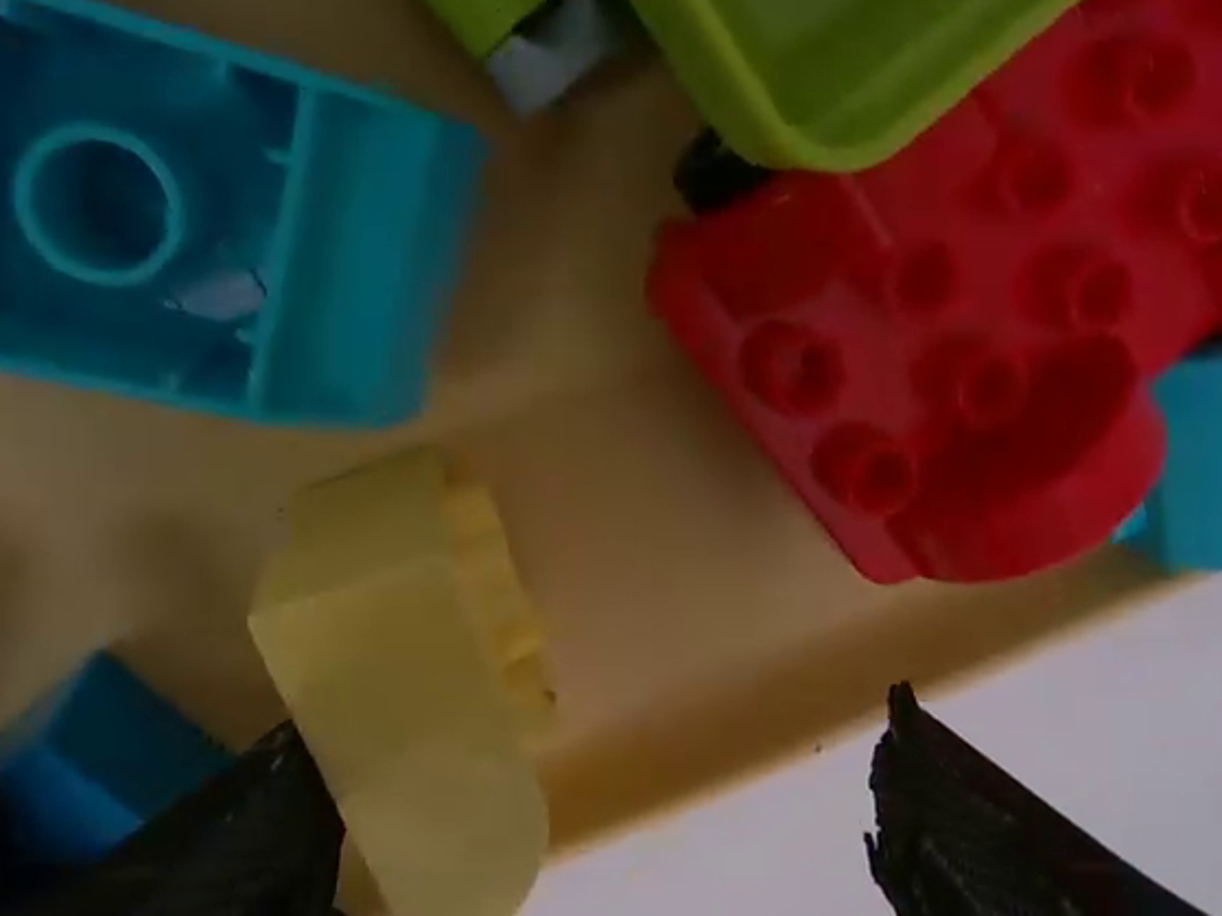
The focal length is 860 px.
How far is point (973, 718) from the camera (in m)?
0.145
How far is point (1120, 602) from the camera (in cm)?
12.7
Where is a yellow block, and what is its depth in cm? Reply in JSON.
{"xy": [396, 667], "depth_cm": 8.2}
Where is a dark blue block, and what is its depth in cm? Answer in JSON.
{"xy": [103, 757], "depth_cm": 9.7}
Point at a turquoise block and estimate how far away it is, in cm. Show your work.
Location: (355, 243)
Edges: (98, 385), (190, 34)
Size in pixels = √((190 - 98)² + (385 - 34)²) = 363 px
Real size ≈ 3.1 cm
Depth = focal length × real size / size in pixels = 860 × 3.1 / 363 = 7.3 cm
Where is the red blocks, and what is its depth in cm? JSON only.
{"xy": [820, 331], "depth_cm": 8.9}
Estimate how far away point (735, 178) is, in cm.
8.7
